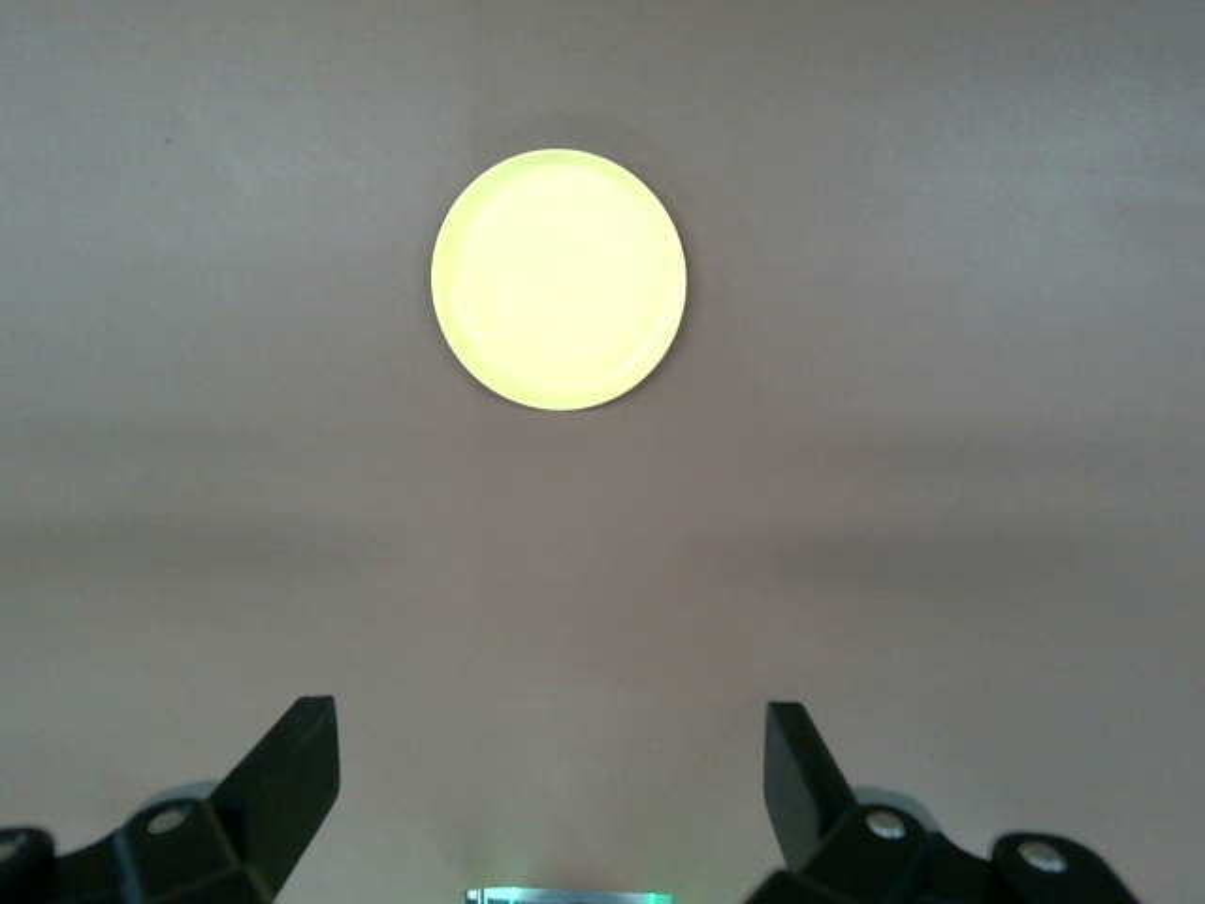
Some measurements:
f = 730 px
### need width of the yellow plate
(in centimetres) Just the number.
18.5

### Range to the yellow plate (centimetres)? Just the number.
53.8

